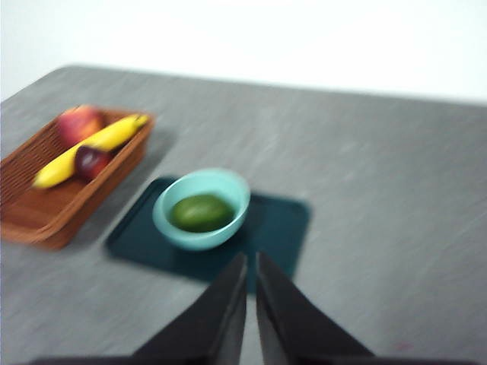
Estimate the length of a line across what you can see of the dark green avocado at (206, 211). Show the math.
Physical span ≈ 9.0 cm
Endpoints: (169, 219), (233, 206)
Span in the image = √((233 - 169)² + (219 - 206)²) = 65 px
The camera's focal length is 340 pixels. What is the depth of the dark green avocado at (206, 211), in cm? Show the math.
Distance from the camera = focal length · physical span / span in the image = 340 · 9.0 / 65 = 47.1 cm
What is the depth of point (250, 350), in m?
0.369
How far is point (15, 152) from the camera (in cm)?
55.9
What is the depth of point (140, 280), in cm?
44.3
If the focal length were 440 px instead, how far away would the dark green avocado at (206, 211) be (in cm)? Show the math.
Distance from the camera = focal length · physical span / span in the image = 440 · 9.0 / 65 = 60.9 cm
